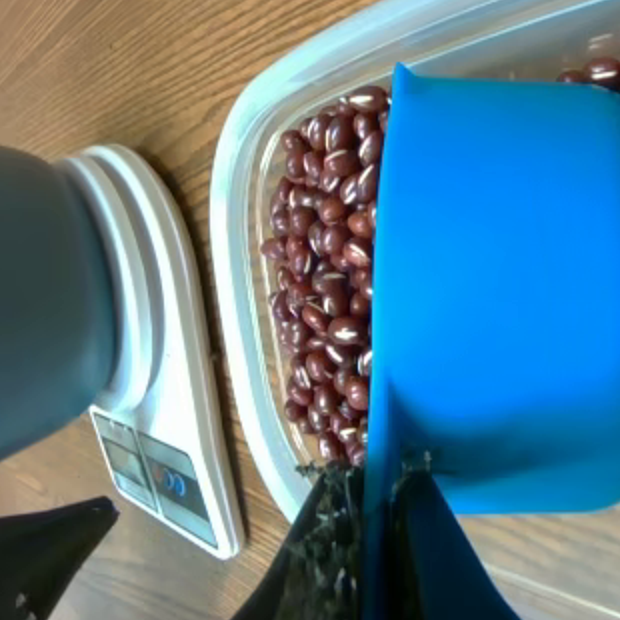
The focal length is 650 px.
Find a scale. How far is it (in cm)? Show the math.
Location: (153, 413)
Edges: (110, 147), (177, 530)
Size in the image = sqrt((177 - 110)**2 + (530 - 147)**2) = 389 px
Real size ~ 21.5 cm
Distance = focal length * real size / size in the image = 650 * 21.5 / 389 = 35.9 cm
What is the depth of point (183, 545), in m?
0.40
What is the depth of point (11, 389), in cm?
26.7
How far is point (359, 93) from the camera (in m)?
0.13
